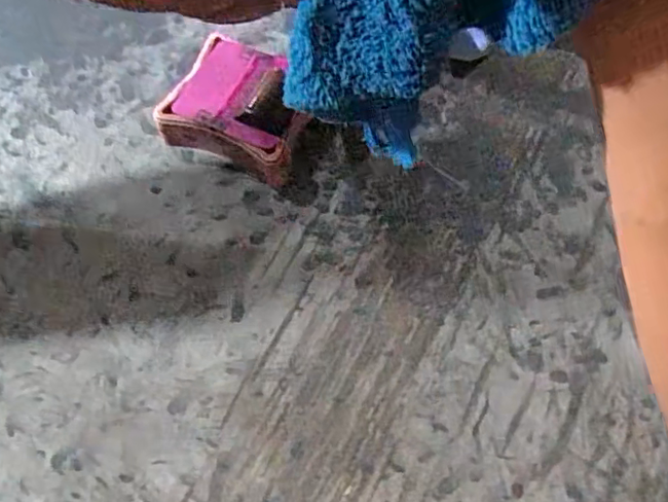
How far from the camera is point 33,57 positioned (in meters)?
0.562

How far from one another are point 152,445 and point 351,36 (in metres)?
0.307

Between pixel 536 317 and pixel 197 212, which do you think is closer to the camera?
pixel 536 317

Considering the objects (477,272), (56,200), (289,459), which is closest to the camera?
(289,459)

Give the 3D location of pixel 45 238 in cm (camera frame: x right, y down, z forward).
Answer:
(-22.7, -1.0, 48.5)

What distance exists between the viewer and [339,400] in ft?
1.381

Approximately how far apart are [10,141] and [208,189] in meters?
0.179

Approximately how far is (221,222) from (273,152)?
70 mm

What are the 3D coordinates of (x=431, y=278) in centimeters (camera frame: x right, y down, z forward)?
(7.2, 2.0, 45.4)

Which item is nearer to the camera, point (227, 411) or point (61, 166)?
point (227, 411)

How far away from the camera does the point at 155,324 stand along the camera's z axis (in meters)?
0.449

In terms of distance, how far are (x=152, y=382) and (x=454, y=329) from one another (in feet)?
0.708

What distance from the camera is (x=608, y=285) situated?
17.56 inches

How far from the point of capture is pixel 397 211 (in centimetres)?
47.9

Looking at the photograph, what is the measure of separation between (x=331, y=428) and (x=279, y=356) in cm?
6.2

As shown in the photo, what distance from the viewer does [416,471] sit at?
0.399 meters

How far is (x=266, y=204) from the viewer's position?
488mm

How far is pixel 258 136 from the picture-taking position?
483mm

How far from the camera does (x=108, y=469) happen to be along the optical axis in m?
0.406

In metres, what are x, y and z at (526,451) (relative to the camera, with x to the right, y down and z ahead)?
(0.125, 0.129, 0.399)

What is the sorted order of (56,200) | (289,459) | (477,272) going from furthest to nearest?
(56,200), (477,272), (289,459)

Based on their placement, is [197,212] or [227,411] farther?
[197,212]

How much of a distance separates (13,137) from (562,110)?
0.459 m
